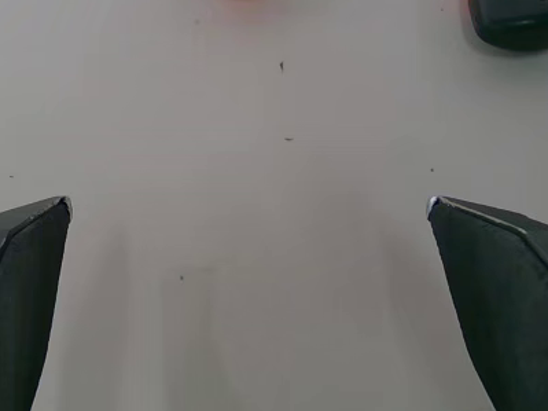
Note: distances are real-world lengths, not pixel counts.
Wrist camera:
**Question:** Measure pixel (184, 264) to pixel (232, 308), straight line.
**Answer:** about 0.7 in

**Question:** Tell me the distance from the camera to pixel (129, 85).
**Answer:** about 6.7 in

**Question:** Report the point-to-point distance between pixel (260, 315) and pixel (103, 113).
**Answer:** about 3.1 in

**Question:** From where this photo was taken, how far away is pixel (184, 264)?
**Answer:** about 5.7 in

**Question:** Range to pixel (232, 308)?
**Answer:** about 5.5 in

